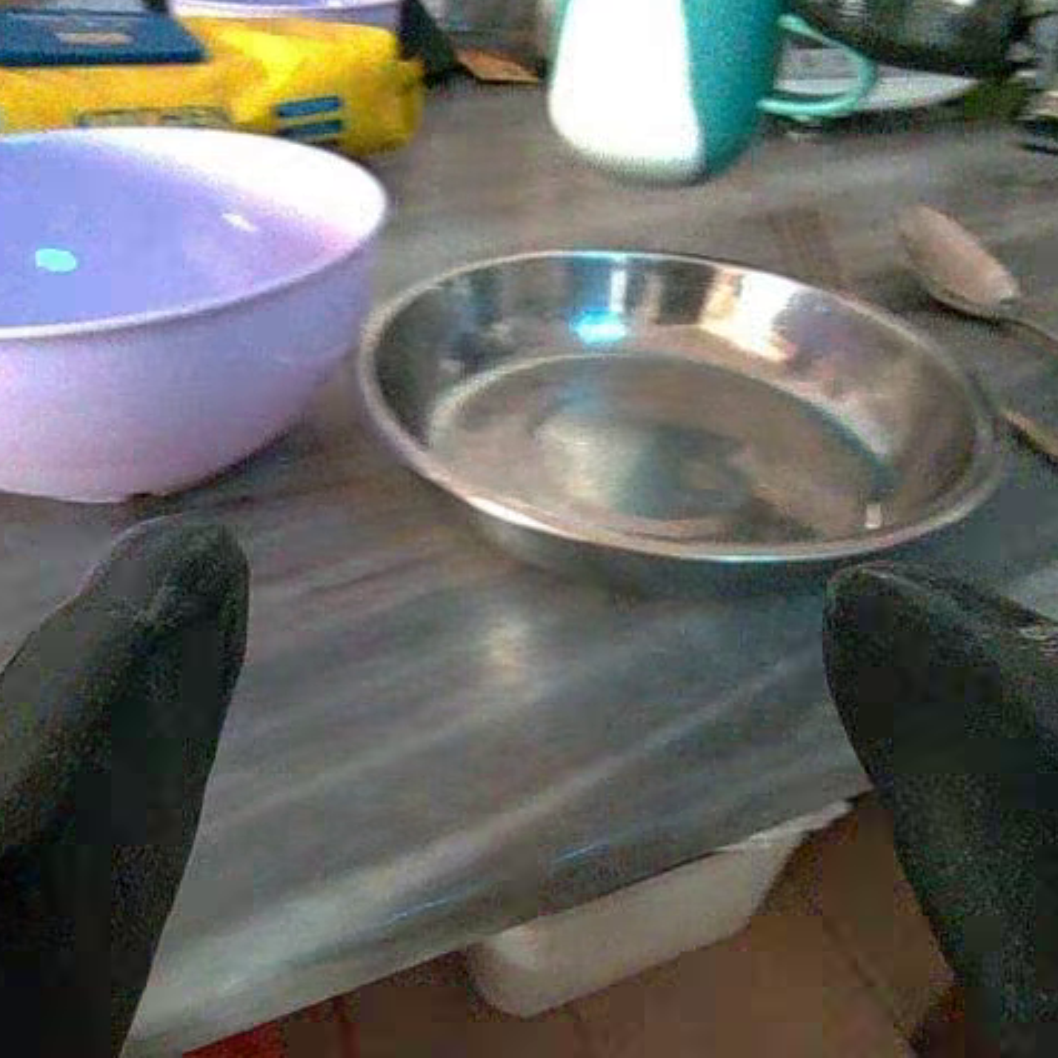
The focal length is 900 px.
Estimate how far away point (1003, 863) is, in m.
0.071
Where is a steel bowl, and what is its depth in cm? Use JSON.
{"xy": [647, 418], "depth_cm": 25.1}
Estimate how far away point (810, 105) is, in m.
0.529
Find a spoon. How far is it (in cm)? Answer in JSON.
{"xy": [959, 270], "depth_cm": 33.6}
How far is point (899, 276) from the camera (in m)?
0.348
